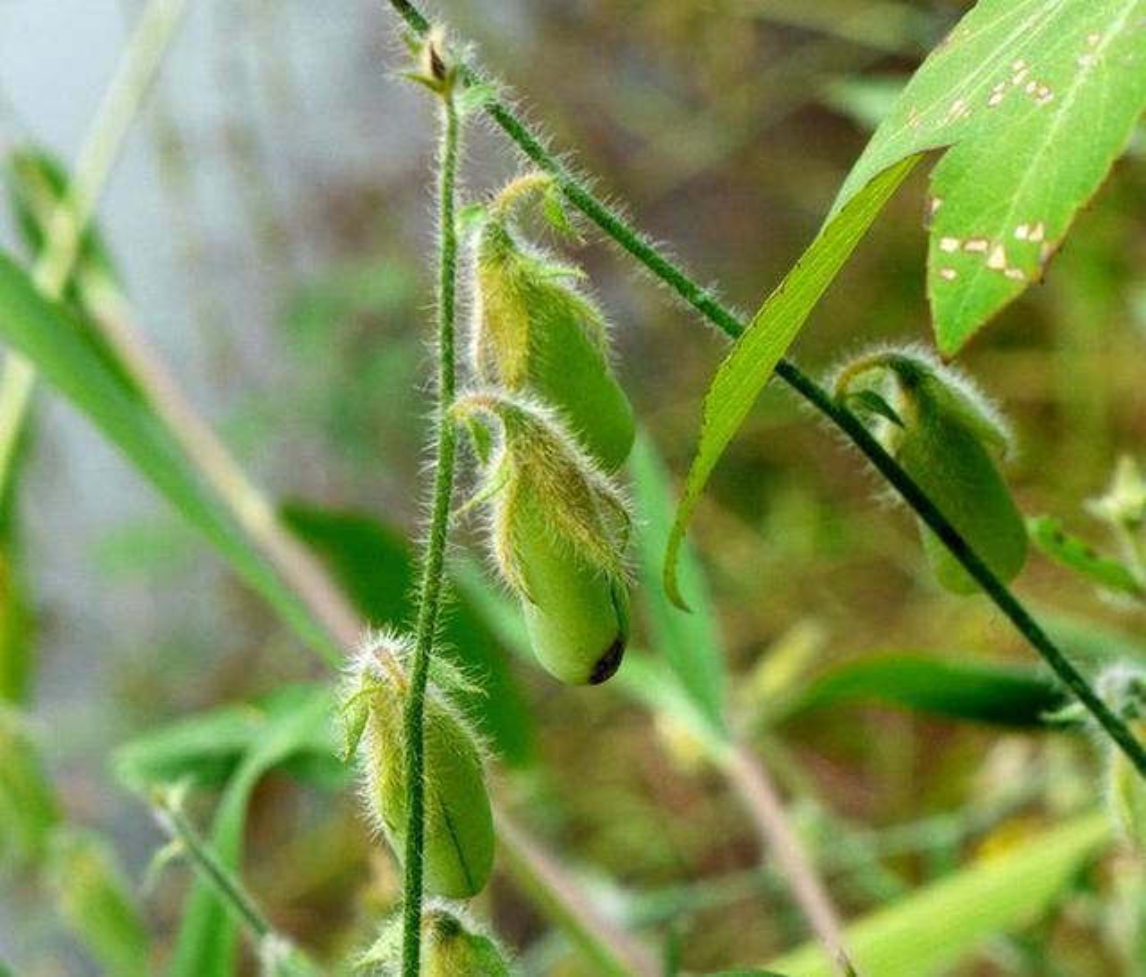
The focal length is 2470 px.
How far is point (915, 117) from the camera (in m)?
0.227
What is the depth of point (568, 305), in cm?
24.9
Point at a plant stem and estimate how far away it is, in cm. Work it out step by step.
Location: (788, 852)
Edge pixels: (733, 745), (853, 976)
Apparent size = √((853 − 733)² + (976 − 745)²) = 260 px
Physical size ≈ 4.0 cm
Depth = focal length × physical size ÷ apparent size = 2470 × 4.0 ÷ 260 = 38.0 cm
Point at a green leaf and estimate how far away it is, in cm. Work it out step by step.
Location: (772, 344)
Edge pixels: (665, 587), (912, 158)
Apparent size = √((912 − 665)² + (587 − 158)²) = 495 px
Physical size ≈ 4.5 cm
Depth = focal length × physical size ÷ apparent size = 2470 × 4.5 ÷ 495 = 22.5 cm
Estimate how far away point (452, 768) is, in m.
0.243
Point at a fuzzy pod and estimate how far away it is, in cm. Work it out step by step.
Location: (559, 541)
Edge pixels: (513, 398), (598, 680)
Apparent size = √((598 − 513)² + (680 − 398)²) = 295 px
Physical size ≈ 2.9 cm
Depth = focal length × physical size ÷ apparent size = 2470 × 2.9 ÷ 295 = 24.3 cm
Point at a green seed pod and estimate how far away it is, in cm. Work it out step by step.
Location: (545, 335)
Edge pixels: (487, 213), (613, 471)
Apparent size = √((613 − 487)² + (471 − 213)²) = 287 px
Physical size ≈ 2.9 cm
Depth = focal length × physical size ÷ apparent size = 2470 × 2.9 ÷ 287 = 25.0 cm
